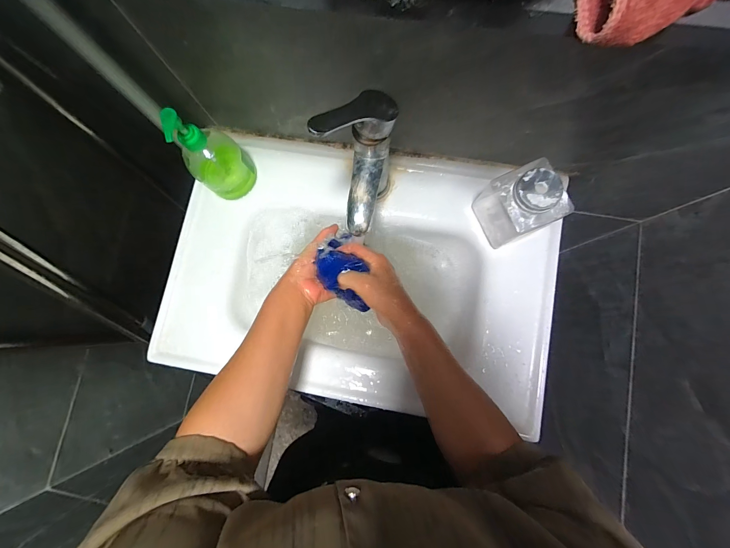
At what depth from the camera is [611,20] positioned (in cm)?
15.0

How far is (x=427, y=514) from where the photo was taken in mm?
232

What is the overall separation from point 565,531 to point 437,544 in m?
0.110

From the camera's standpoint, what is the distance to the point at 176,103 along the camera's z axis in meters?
0.485

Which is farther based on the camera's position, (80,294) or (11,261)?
(80,294)

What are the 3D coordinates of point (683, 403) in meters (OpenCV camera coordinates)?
(0.469, 0.191, 0.455)

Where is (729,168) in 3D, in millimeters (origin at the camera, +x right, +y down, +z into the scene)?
(467, -135, 396)

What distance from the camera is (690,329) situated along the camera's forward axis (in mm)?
455

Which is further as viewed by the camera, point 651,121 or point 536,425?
point 536,425

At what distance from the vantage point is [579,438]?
0.650 meters

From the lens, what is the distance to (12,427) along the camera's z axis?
0.507m

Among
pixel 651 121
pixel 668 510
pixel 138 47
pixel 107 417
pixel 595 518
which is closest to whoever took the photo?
pixel 595 518

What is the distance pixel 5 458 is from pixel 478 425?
0.740 metres

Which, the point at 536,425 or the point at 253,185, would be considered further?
the point at 253,185

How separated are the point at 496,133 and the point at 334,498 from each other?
0.450 metres

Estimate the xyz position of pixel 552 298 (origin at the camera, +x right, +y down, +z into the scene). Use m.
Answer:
(0.277, 0.036, 0.456)

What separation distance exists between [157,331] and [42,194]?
0.280 metres

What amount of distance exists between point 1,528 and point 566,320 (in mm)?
1138

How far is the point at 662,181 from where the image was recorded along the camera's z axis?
1.504ft

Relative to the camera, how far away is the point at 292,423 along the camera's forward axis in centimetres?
128.6

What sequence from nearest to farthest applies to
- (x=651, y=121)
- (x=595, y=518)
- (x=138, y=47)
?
1. (x=595, y=518)
2. (x=651, y=121)
3. (x=138, y=47)

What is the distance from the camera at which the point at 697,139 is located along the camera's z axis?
1.194 feet

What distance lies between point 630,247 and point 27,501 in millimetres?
1180
